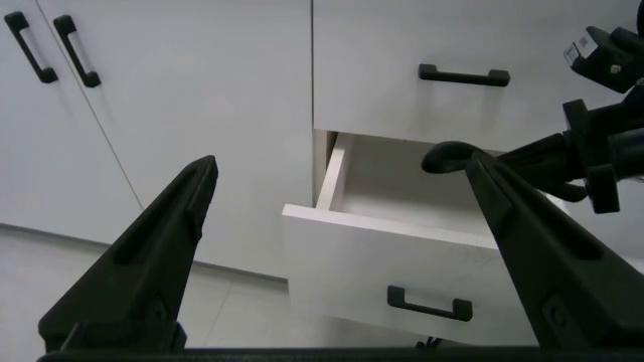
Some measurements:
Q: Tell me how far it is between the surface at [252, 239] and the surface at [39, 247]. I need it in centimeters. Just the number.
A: 71.4
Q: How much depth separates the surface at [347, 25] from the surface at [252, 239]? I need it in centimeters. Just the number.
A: 30.2
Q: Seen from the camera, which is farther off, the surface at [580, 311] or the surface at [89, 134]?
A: surface at [89, 134]
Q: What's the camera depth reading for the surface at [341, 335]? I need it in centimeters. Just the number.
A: 75.9
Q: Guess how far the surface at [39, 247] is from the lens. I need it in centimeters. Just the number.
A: 94.3
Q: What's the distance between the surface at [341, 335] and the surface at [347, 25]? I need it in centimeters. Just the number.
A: 65.1
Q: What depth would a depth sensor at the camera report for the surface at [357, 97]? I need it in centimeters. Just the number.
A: 44.4
